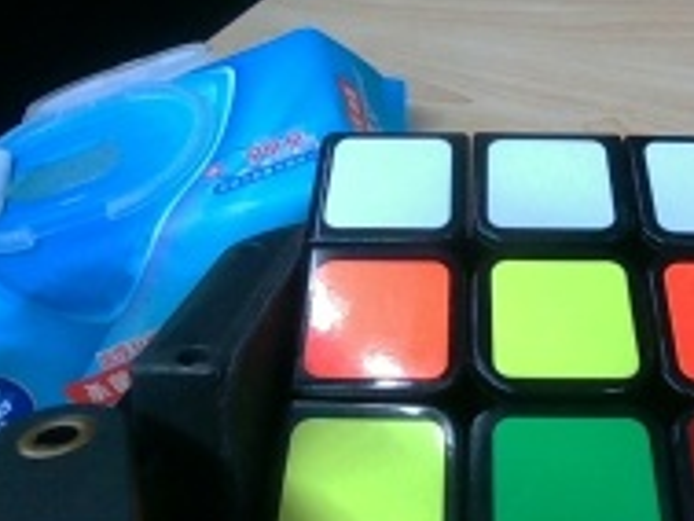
Operator: What's the camera depth reading for the point at (x=262, y=368)?
[A] 1.4 in [B] 2.7 in [C] 0.7 in
Robot: B
Operator: What's the camera depth reading for the point at (x=681, y=177)?
[A] 3.2 in [B] 4.5 in
Robot: A
Operator: What's the camera depth reading for the point at (x=347, y=89)?
[A] 29.5 in [B] 12.1 in [C] 7.8 in [D] 18.9 in
Robot: B
Operator: What's the camera depth reading for the point at (x=681, y=310)?
[A] 2.8 in [B] 5.8 in
Robot: A
Operator: What's the camera depth reading for the point at (x=361, y=196)?
[A] 6.0 in [B] 3.4 in [C] 10.7 in
Robot: B
Operator: What's the camera depth reading for the point at (x=244, y=401)?
[A] 2.5 in [B] 0.6 in [C] 5.2 in [D] 1.2 in
Robot: A
